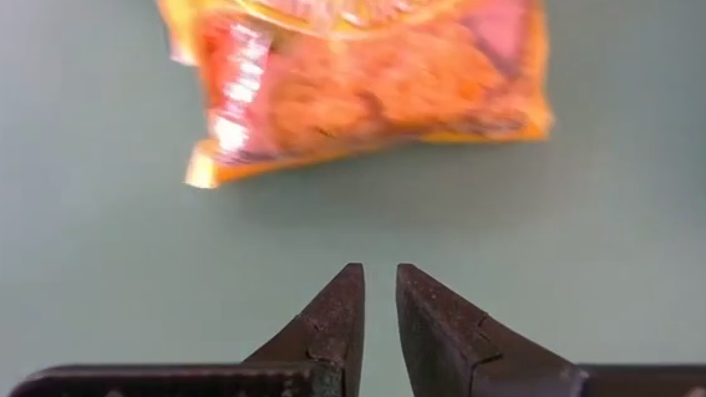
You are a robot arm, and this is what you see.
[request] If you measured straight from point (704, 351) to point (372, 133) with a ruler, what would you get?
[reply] 0.174 m
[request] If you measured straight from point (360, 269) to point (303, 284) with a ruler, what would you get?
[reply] 0.070 m
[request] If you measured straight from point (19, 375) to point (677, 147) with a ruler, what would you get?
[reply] 0.291 m
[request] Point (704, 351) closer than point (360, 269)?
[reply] no
